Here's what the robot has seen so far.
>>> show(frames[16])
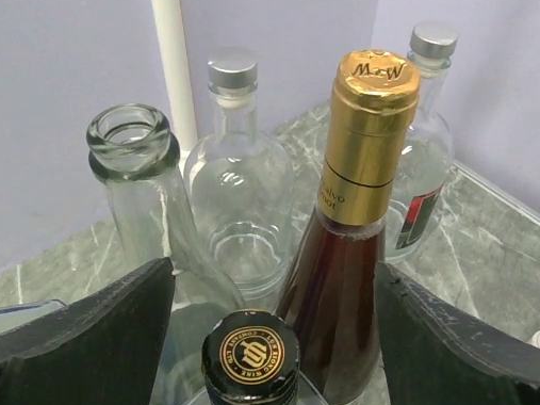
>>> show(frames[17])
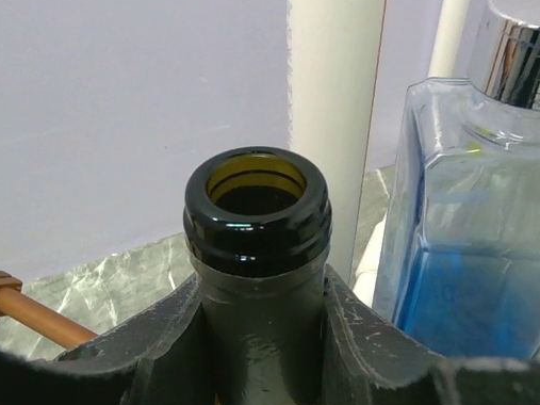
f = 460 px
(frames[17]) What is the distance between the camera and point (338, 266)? 173mm
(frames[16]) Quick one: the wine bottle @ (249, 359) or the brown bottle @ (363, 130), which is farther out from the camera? The brown bottle
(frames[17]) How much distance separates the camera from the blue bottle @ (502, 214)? 132mm
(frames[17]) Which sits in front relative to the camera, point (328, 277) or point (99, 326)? Point (328, 277)
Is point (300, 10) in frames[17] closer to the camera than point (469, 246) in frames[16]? Yep
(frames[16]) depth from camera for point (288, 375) 127mm
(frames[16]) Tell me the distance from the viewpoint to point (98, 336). 94mm
